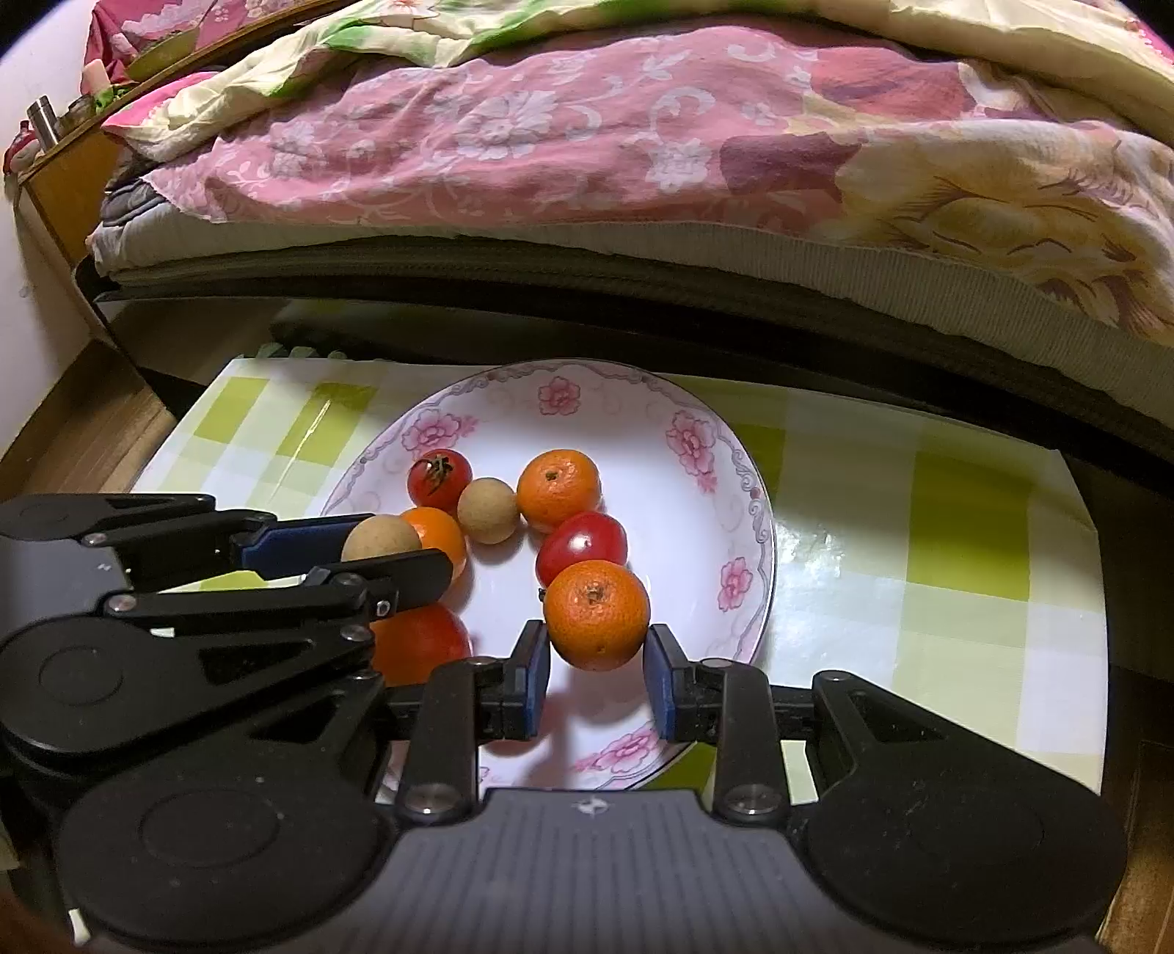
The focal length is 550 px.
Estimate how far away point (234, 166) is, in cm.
24.6
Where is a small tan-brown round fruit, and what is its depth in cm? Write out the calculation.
Position in the image: (486, 508)
Edge pixels: (487, 478), (487, 544)
Size in the image = 544 − 478 = 66 px
Real size ≈ 2.6 cm
Depth = focal length × real size ÷ size in the image = 550 × 2.6 ÷ 66 = 21.7 cm
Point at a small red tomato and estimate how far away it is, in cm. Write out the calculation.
Position in the image: (588, 534)
Edge pixels: (537, 557), (624, 532)
Size in the image = √((624 − 537)² + (557 − 532)²) = 91 px
Real size ≈ 3.2 cm
Depth = focal length × real size ÷ size in the image = 550 × 3.2 ÷ 91 = 19.3 cm
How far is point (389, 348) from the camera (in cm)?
32.9
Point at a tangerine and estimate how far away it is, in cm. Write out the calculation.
Position in the image: (596, 610)
Edge pixels: (584, 562), (612, 668)
Size in the image = √((612 − 584)² + (668 − 562)²) = 110 px
Real size ≈ 3.0 cm
Depth = focal length × real size ÷ size in the image = 550 × 3.0 ÷ 110 = 15.0 cm
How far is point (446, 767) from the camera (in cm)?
6.4
